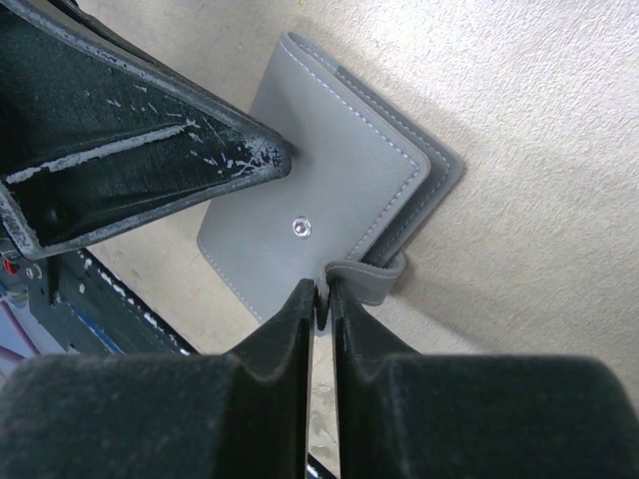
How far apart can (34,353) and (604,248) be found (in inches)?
19.57

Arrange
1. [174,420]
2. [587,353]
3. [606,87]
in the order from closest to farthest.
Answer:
1. [174,420]
2. [606,87]
3. [587,353]

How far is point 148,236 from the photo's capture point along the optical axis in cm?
24.4

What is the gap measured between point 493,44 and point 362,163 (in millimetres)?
52

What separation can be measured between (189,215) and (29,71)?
0.118 m

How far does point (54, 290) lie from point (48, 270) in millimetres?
23

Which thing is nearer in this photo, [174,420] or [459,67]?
[174,420]

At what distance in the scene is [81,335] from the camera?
333mm

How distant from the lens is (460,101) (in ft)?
0.407

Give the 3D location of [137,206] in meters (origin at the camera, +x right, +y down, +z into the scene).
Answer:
(-0.059, -0.012, 0.122)

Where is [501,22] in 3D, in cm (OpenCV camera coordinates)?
(5.1, -6.4, 11.1)

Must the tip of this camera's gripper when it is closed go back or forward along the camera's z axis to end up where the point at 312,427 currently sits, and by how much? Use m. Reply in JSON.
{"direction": "forward", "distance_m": 0.067}

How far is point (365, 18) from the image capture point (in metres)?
0.132

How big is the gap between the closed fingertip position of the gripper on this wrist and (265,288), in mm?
36

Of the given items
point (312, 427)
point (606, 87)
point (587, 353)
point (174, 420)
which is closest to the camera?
point (174, 420)

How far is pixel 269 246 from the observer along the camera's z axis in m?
0.164

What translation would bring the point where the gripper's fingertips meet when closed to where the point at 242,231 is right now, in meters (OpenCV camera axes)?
(-0.035, -0.022, 0.020)

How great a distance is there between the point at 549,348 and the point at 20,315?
480 mm

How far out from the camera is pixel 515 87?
0.115 meters

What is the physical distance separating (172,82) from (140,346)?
23.5 centimetres

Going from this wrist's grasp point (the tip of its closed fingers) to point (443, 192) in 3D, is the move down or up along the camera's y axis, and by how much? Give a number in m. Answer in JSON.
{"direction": "up", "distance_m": 0.034}

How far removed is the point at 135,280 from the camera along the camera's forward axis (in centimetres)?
27.0

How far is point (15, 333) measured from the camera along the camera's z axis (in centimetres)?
41.9

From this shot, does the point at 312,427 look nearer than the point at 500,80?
No

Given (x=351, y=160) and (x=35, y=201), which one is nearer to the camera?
(x=35, y=201)

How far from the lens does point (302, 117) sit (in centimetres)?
14.0

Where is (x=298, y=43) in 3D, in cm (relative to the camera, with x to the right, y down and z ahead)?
(-1.1, -7.6, 14.8)
